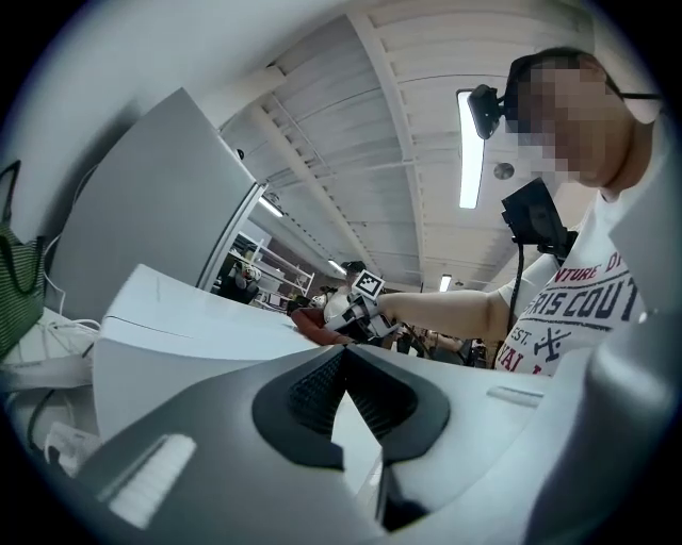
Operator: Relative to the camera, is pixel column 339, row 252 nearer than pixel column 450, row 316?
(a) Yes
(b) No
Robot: b
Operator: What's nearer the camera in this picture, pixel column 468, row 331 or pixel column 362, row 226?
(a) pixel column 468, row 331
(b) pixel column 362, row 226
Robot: a
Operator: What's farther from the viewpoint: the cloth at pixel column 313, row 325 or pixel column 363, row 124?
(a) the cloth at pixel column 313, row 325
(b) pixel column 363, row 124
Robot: b
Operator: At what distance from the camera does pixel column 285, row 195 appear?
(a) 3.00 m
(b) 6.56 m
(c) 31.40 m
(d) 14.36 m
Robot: a
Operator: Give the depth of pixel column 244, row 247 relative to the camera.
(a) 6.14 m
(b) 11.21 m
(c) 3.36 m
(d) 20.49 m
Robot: c
